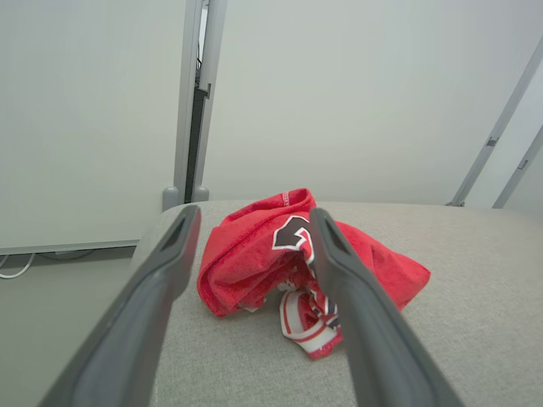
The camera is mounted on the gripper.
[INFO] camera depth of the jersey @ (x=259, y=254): 22 cm
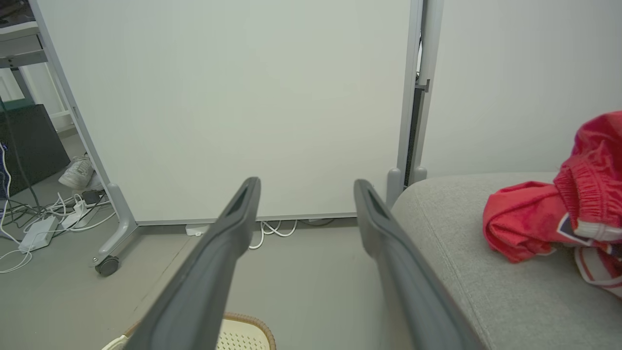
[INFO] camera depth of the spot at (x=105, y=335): 58 cm
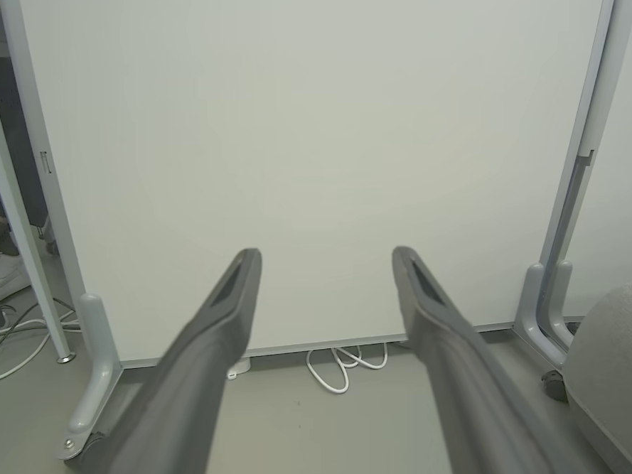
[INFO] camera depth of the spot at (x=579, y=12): 58 cm
